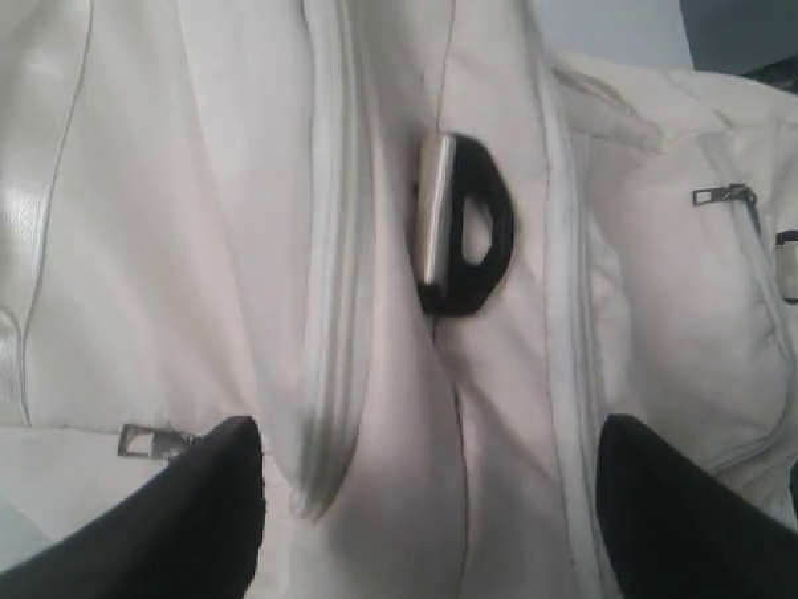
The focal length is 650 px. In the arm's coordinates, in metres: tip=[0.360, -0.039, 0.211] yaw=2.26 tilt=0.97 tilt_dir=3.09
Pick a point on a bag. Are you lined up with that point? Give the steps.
Bag: pixel (219, 271)
Where the gripper would land if lowered straight down: (65, 477)
Gap right in the image ~ 0.024 m
Gap up in the image ~ 0.075 m
Image right, in the arm's axes = (cos(yaw), sin(yaw)) = (cos(2.26), sin(2.26)) = (-0.636, 0.772)
Image up, in the arm's axes = (-sin(yaw), cos(yaw)) = (-0.772, -0.636)
Move = gap right * image right + gap up * image up = 0.024 * (-0.636, 0.772) + 0.075 * (-0.772, -0.636) = (-0.073, -0.029) m
Target = tip + move = (0.360, -0.039) + (-0.073, -0.029) = (0.287, -0.068) m
Length of the move = sqrt((-0.073)**2 + (-0.029)**2) = 0.079 m
Lined up (within 0.02 m)? 0.079 >= 0.02, so no
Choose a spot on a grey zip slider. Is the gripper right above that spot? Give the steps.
Grey zip slider: pixel (732, 192)
Where the gripper would land if lowered straight down: (65, 477)
Gap right in the image ~ 0.311 m
Gap up in the image ~ 0.174 m
Image right, in the arm's axes = (cos(yaw), sin(yaw)) = (cos(2.26), sin(2.26)) = (-0.636, 0.772)
Image up, in the arm's axes = (-sin(yaw), cos(yaw)) = (-0.772, -0.636)
Move = gap right * image right + gap up * image up = 0.311 * (-0.636, 0.772) + 0.174 * (-0.772, -0.636) = (-0.332, 0.129) m
Target = tip + move = (0.360, -0.039) + (-0.332, 0.129) = (0.028, 0.090) m
Length of the move = sqrt((-0.332)**2 + 0.129**2) = 0.356 m
Lined up (within 0.02 m)? 0.356 >= 0.02, so no
